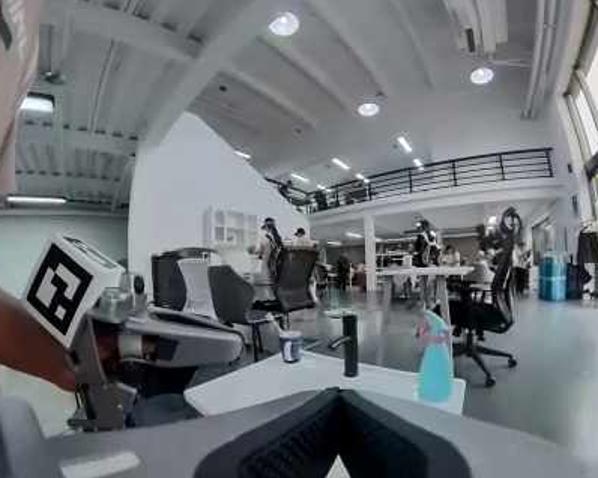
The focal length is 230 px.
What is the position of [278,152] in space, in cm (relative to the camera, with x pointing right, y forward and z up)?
(-78.5, 845.3, 318.3)

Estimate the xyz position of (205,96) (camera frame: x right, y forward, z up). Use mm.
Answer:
(-2618, 5867, 3901)

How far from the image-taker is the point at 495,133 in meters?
4.42

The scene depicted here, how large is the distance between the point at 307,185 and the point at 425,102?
4.85 metres

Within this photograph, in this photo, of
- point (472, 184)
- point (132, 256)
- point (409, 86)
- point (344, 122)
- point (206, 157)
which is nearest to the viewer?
point (132, 256)

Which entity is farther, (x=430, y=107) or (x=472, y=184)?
(x=430, y=107)

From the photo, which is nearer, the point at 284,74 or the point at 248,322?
the point at 248,322

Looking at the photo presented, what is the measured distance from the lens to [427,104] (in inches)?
221.24

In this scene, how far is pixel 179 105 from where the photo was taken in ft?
6.56

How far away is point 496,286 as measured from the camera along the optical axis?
1071mm

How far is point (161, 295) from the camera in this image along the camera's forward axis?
239.7cm

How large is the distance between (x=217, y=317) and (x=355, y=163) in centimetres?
740.2

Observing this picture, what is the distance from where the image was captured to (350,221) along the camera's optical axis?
7055 millimetres

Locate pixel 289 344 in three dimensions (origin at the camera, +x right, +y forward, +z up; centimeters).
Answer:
(-3.7, 64.9, -32.1)

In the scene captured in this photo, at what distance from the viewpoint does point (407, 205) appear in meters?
5.79

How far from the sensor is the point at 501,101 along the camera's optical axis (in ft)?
13.54

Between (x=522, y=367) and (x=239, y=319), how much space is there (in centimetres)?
208.2

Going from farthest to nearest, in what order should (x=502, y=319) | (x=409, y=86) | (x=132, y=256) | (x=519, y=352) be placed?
(x=409, y=86)
(x=132, y=256)
(x=519, y=352)
(x=502, y=319)

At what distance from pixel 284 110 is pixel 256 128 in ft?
4.25

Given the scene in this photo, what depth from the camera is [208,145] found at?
13.031ft

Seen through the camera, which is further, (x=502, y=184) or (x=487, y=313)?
(x=502, y=184)

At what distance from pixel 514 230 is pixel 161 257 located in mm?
3141

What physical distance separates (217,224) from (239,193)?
0.88m
